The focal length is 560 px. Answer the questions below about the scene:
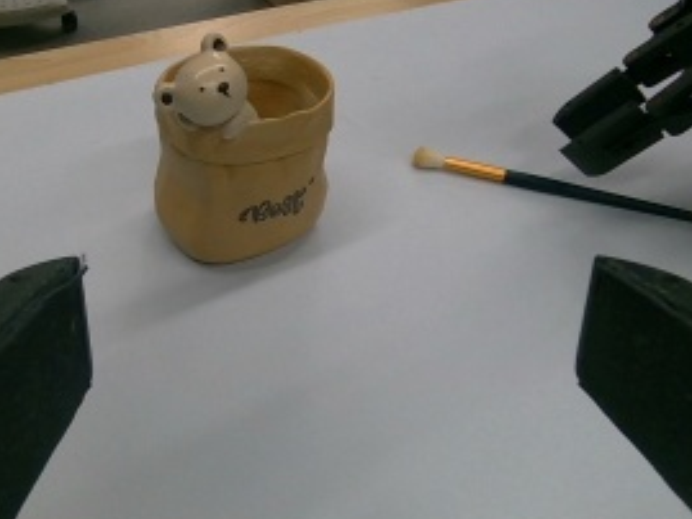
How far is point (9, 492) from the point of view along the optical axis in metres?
0.065

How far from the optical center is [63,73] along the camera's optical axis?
400 millimetres

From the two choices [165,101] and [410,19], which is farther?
[410,19]

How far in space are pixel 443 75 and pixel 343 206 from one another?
0.589ft

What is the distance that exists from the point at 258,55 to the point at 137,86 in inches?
5.91

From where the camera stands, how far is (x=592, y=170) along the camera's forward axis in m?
0.299

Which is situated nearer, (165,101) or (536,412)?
(165,101)

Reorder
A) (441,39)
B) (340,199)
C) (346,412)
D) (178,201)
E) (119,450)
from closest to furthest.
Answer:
(119,450) < (346,412) < (178,201) < (340,199) < (441,39)

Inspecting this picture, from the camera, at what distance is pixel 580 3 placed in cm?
56.2

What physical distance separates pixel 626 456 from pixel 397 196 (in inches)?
6.38

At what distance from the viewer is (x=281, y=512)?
18.8 centimetres

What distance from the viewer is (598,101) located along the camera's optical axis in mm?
307

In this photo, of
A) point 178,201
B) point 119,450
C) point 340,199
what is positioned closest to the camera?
point 119,450

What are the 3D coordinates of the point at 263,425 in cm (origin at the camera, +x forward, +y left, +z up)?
(20.9, 3.1, -6.2)

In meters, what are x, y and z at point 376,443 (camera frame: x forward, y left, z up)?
(0.211, -0.011, -0.068)

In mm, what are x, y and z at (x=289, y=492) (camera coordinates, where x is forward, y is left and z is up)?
(193, 20, -81)

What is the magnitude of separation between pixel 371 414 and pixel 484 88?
286 mm

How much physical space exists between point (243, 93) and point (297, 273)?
3.72 inches

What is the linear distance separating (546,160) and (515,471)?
8.31 inches

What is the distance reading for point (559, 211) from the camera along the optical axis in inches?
12.80

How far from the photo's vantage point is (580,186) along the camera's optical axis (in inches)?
13.24

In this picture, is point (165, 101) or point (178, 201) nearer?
point (165, 101)

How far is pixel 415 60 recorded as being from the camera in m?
0.437
